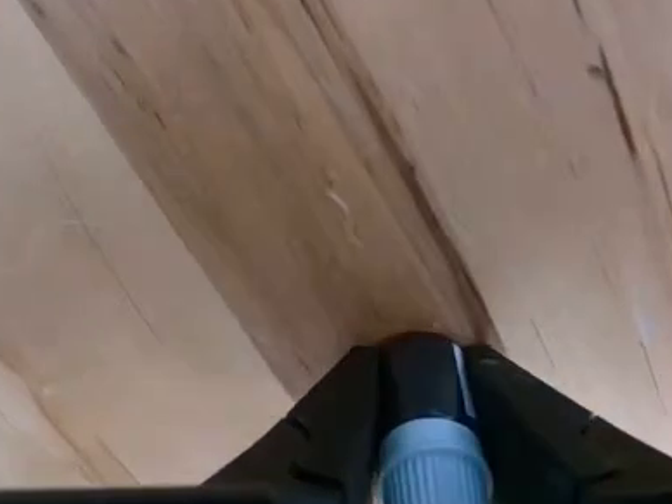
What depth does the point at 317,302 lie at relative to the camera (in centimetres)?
10.6

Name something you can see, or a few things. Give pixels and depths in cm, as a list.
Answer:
- tiny dark bottle (426, 452): 7.8 cm

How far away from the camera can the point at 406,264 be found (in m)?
0.10

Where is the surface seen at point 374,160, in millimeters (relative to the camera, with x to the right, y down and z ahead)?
(7, -15, 93)

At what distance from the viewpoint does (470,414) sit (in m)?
0.09

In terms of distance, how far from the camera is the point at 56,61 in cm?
9.0

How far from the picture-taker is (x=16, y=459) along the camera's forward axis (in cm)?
13.0

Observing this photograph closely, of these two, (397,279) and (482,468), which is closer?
(482,468)

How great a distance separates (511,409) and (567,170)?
0.135 ft

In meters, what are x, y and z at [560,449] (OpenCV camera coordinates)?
(0.026, 0.023, 0.063)

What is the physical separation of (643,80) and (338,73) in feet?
0.15

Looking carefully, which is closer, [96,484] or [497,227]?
[497,227]

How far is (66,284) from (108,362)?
0.02m

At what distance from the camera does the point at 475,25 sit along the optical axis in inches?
3.26

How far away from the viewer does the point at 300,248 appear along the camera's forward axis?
10.1cm

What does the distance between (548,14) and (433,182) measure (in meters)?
0.03

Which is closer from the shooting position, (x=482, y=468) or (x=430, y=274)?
(x=482, y=468)

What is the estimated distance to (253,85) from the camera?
0.09 m
